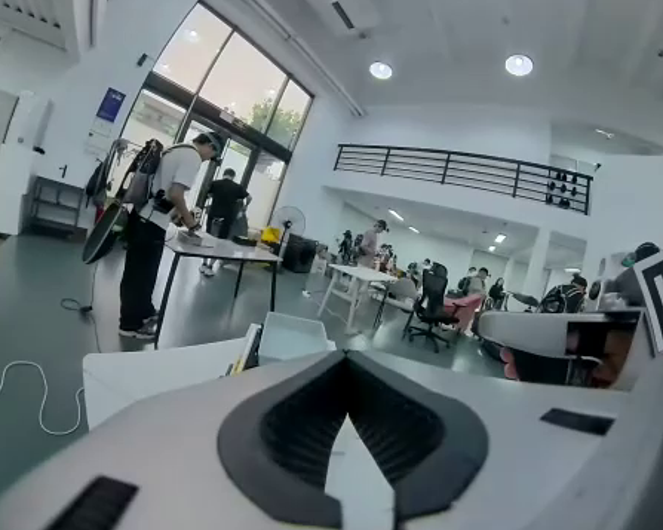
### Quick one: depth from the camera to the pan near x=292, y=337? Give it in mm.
The pan near x=292, y=337 sits about 620mm away.

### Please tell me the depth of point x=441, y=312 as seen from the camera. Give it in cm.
273.1cm.

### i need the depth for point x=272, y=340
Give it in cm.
Around 58.1cm.

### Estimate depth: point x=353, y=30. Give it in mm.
2905mm.

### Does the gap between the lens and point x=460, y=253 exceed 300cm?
yes

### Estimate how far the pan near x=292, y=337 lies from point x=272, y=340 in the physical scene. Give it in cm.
6.2cm

